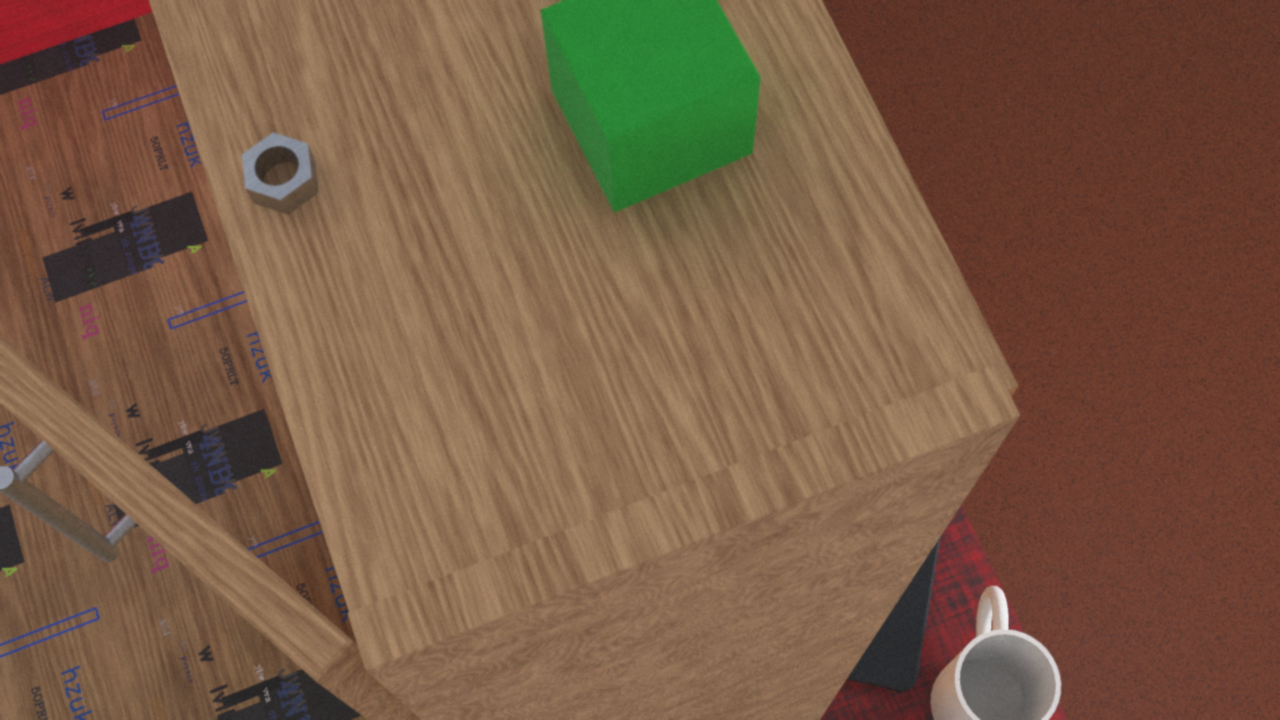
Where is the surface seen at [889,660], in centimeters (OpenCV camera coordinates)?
(17.2, 20.7, 107.0)

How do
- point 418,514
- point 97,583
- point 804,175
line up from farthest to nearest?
point 97,583, point 804,175, point 418,514

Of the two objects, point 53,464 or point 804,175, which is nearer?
point 804,175

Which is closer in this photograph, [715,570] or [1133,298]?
[715,570]

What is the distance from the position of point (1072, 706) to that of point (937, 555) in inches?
36.46

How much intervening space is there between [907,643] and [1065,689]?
939 millimetres

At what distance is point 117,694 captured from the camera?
1.08 m

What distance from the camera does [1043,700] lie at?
3.292 feet

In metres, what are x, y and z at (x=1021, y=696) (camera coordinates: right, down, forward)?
(0.261, 0.230, 1.063)

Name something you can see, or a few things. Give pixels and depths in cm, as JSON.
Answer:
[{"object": "mug", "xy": [997, 672], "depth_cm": 106.9}, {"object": "nut", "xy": [271, 157], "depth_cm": 45.6}]

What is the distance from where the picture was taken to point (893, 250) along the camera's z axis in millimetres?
447

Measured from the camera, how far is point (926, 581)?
3.571 ft

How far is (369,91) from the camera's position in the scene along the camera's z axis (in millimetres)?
469

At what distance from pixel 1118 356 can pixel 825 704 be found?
1272 mm

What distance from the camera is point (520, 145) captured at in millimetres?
462

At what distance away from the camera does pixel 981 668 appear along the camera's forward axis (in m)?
1.07

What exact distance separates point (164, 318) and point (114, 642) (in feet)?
0.81

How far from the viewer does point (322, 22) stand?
47.8 cm
